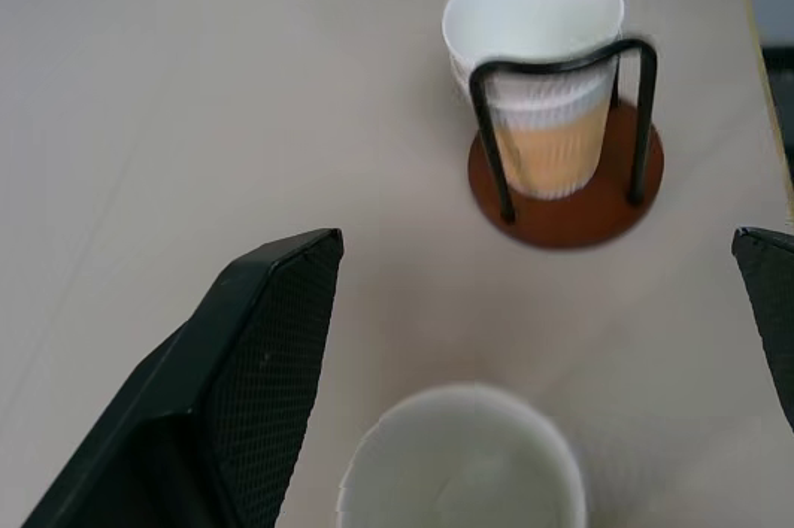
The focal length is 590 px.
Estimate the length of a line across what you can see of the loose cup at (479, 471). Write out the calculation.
True size: about 7.2 cm
Opposite edges: (347, 471), (579, 471)
Size in the image = 579 - 347 = 232 px
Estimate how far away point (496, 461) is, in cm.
25.2
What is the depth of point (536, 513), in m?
0.242
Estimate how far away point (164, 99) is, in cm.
40.4
